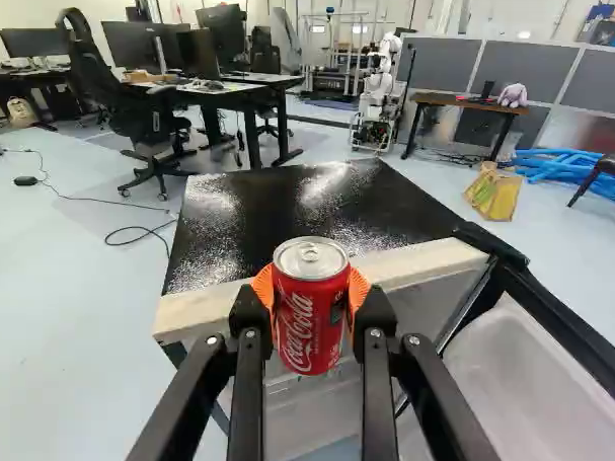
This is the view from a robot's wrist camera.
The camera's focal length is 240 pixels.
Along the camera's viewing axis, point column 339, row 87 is 548.1 cm out.
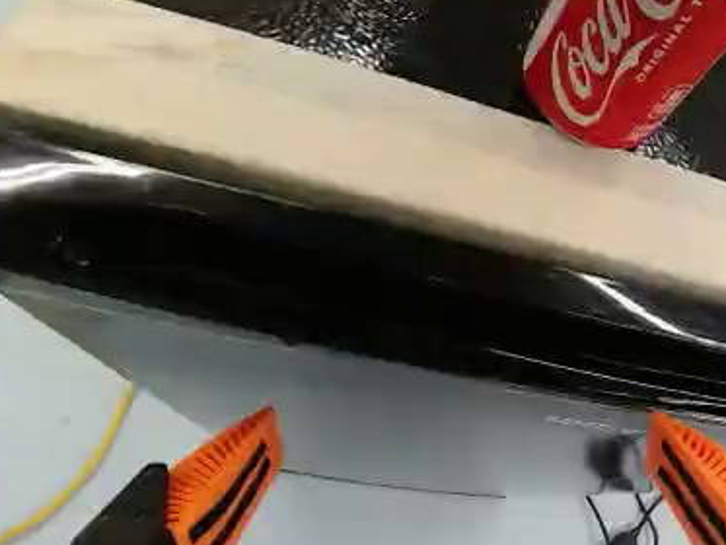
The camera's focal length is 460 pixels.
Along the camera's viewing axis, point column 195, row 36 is 17.0 cm out.
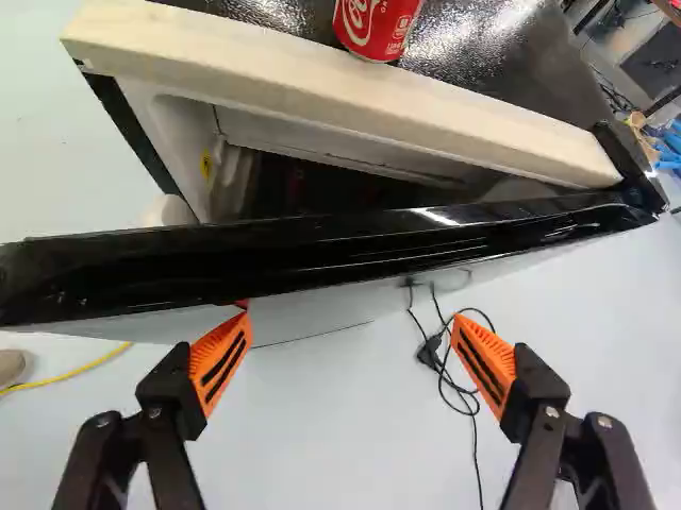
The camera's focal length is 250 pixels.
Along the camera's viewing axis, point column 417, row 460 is 85.4 cm out.
